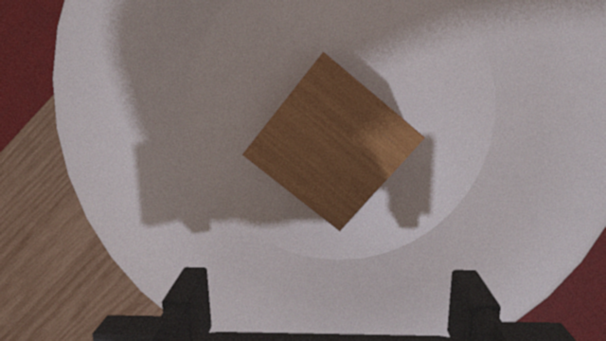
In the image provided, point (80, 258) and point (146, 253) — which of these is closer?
point (146, 253)

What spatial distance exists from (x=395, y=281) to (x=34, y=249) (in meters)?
0.198

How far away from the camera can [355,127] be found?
163 mm

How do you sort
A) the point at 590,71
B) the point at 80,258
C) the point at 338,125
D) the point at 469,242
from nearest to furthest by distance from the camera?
the point at 338,125 → the point at 590,71 → the point at 469,242 → the point at 80,258

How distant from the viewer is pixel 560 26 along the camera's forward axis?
0.186m

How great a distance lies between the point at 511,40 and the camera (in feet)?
0.637

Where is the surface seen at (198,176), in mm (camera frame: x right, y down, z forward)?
(-53, 3, 222)

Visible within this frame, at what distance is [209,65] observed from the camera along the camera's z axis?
209 millimetres

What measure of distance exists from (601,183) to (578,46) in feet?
0.199

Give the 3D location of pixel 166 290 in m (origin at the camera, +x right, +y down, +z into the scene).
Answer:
(-0.069, 0.060, 0.221)

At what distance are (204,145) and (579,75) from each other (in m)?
0.173

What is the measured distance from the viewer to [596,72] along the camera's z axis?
0.610 ft

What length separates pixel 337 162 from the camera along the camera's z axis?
16.6 cm

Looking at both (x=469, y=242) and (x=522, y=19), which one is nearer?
(x=522, y=19)

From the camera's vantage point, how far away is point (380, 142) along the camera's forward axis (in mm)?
163

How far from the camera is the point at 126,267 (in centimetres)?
21.7

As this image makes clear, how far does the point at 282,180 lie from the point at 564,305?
6.85 inches
